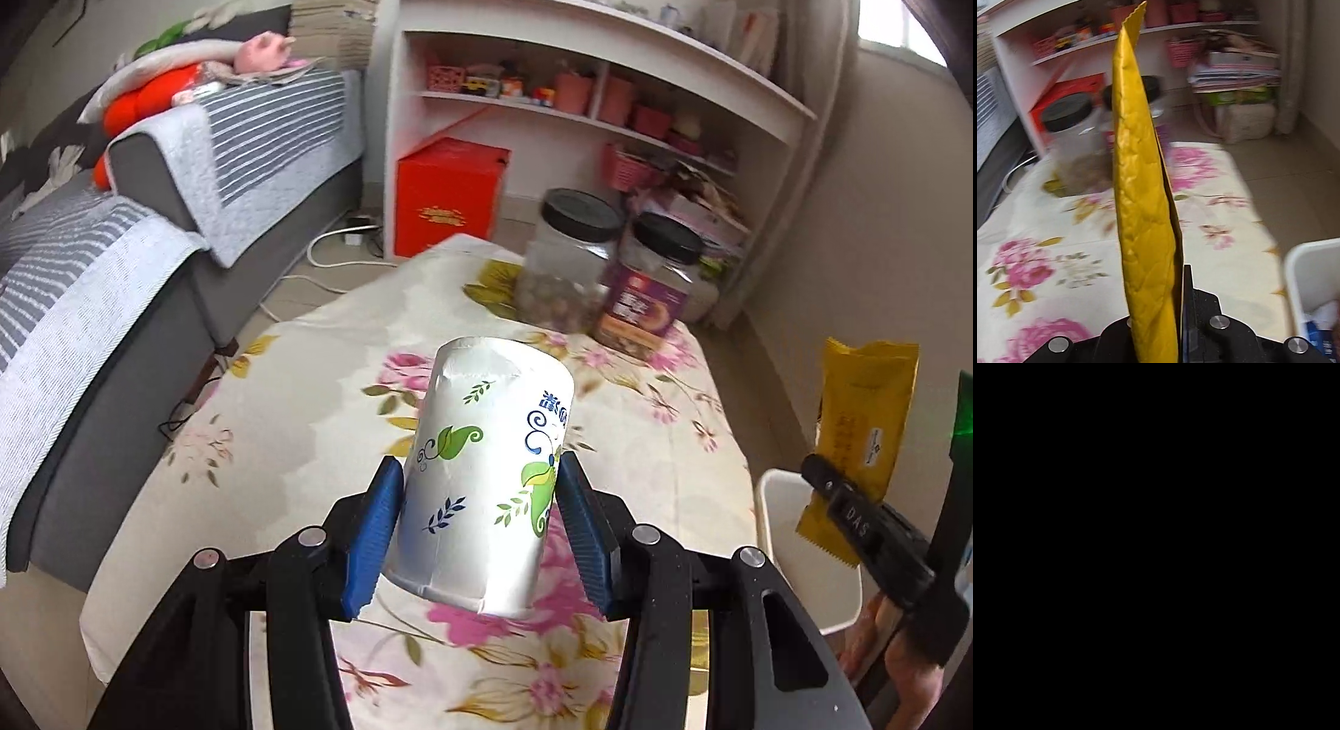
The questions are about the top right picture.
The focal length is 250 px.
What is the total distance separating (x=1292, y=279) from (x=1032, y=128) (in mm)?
993

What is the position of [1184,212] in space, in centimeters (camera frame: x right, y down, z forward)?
(3.8, 4.4, 36.0)

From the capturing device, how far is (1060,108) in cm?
35.9

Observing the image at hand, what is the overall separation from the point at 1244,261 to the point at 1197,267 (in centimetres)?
6.0

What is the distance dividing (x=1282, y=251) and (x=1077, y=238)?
0.485 m

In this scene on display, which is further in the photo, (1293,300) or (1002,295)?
(1002,295)

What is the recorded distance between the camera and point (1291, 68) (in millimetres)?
710

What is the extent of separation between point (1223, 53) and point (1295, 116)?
0.360 m

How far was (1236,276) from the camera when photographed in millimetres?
269

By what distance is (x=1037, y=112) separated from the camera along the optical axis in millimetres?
870

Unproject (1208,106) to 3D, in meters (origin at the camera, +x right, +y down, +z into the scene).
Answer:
(0.187, -0.291, 0.916)

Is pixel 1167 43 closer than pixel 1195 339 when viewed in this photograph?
No

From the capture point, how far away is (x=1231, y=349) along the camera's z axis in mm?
59

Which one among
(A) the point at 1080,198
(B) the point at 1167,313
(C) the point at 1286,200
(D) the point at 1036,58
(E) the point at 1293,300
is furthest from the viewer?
(D) the point at 1036,58

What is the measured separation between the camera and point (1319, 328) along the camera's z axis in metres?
0.339

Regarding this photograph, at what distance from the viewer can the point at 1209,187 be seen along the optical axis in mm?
391

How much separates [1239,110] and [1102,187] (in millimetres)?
608

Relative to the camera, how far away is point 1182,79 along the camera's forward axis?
1194 mm

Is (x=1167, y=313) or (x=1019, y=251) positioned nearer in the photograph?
(x=1167, y=313)

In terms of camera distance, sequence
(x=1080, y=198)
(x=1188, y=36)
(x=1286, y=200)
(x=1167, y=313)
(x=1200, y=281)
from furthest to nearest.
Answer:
1. (x=1188, y=36)
2. (x=1286, y=200)
3. (x=1080, y=198)
4. (x=1200, y=281)
5. (x=1167, y=313)

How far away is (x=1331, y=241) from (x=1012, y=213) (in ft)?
1.859

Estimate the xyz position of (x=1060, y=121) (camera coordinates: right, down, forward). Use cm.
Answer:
(-14.4, -9.0, 33.9)

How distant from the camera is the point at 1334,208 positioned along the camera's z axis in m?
0.614
